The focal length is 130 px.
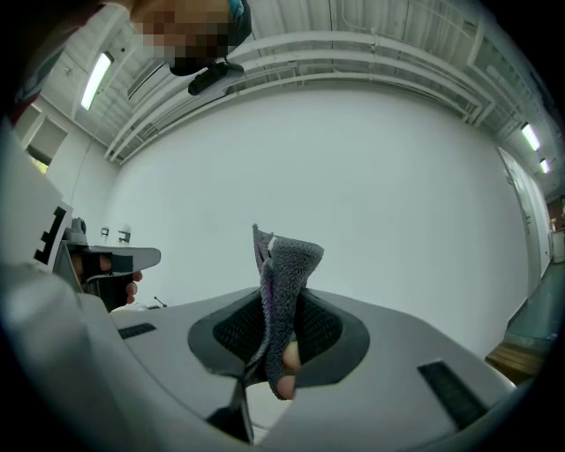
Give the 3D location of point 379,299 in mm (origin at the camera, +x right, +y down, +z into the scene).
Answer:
(391, 311, 429)

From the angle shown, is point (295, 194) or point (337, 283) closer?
point (337, 283)

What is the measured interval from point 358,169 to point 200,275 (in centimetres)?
99.0

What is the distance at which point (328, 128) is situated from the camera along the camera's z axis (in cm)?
73.3

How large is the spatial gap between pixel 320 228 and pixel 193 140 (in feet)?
4.603

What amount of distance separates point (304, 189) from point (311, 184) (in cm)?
4.3

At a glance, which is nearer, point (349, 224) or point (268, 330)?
point (268, 330)

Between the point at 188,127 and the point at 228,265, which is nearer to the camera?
the point at 228,265

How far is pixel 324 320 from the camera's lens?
0.066m

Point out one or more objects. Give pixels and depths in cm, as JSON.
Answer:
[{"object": "cloth", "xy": [284, 265], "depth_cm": 8.6}]

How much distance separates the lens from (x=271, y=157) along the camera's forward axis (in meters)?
0.739

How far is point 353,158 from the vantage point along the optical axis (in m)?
0.634

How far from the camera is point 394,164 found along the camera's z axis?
577mm

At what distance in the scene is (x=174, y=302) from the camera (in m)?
0.590

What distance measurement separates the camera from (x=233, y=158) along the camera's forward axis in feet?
2.647

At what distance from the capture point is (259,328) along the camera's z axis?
85mm

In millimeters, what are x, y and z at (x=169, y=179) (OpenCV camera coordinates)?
(-1004, -386, 934)

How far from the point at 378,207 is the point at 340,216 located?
19.3 cm
